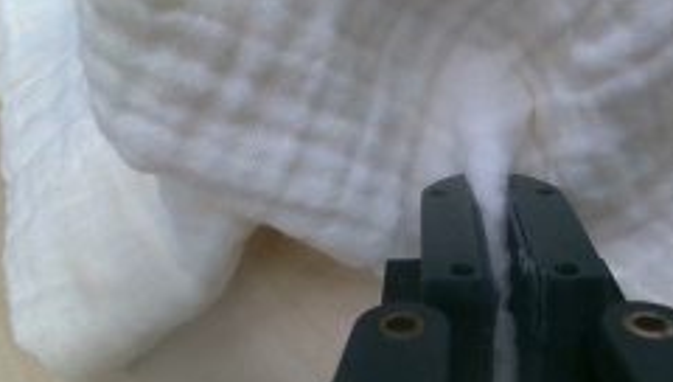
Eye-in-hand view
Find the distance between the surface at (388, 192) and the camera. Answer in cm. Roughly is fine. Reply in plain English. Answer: The camera is separated from the surface at (388, 192) by 10 centimetres.
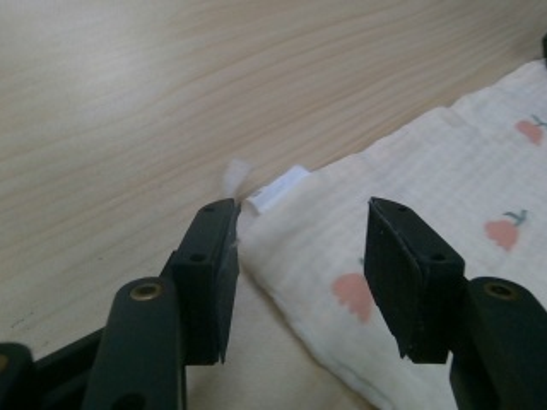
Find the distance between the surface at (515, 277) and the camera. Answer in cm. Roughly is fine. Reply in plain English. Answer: The camera is separated from the surface at (515, 277) by 15 centimetres.
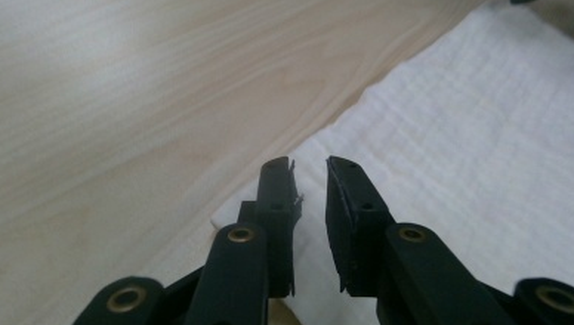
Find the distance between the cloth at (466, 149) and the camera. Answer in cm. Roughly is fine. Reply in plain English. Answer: The camera is separated from the cloth at (466, 149) by 17 centimetres.
